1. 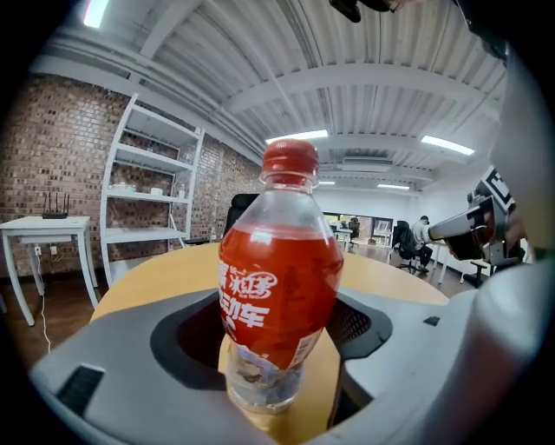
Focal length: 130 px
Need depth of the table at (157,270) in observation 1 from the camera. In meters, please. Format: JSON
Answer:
{"value_m": 0.3}
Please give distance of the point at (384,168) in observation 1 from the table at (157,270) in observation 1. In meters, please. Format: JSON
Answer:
{"value_m": 4.5}
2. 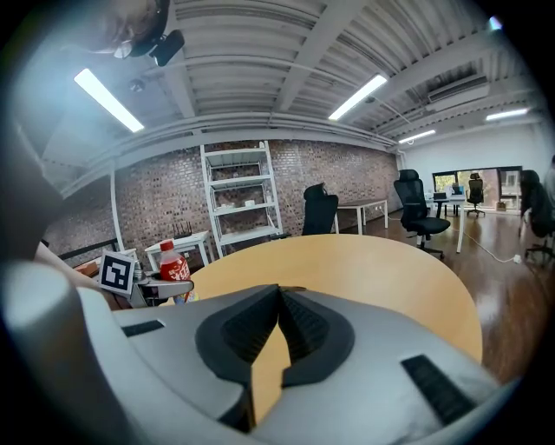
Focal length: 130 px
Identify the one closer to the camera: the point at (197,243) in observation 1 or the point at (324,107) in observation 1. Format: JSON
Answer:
{"value": "point at (197,243) in observation 1"}
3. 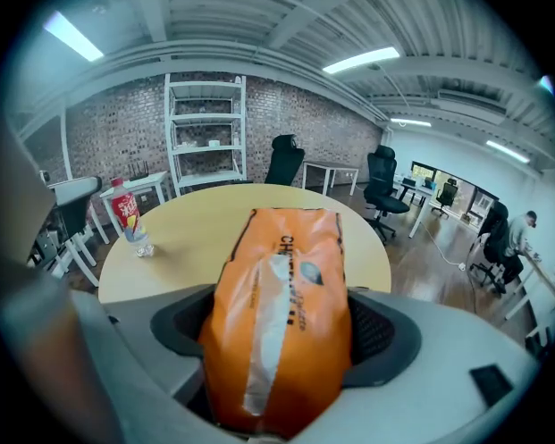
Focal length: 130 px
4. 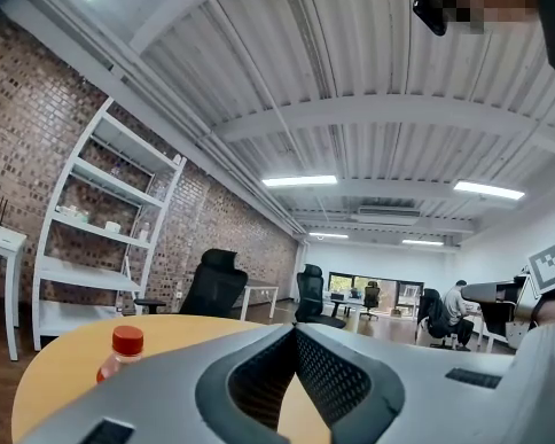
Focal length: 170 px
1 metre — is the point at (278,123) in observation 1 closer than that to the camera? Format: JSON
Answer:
{"value": false}
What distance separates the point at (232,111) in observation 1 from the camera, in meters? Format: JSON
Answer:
{"value_m": 1.8}
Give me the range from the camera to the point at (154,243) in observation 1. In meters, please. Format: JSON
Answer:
{"value_m": 1.5}
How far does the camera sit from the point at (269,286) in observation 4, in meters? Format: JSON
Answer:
{"value_m": 3.3}
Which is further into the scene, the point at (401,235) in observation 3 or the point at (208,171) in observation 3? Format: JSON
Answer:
{"value": "point at (208,171) in observation 3"}
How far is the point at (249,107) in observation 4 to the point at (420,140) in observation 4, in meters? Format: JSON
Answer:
{"value_m": 2.3}
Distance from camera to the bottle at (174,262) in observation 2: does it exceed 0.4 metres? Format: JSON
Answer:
{"value": false}
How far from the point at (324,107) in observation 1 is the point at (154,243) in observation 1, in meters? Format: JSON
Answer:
{"value_m": 3.5}
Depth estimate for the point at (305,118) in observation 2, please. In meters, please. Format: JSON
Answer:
{"value_m": 2.1}
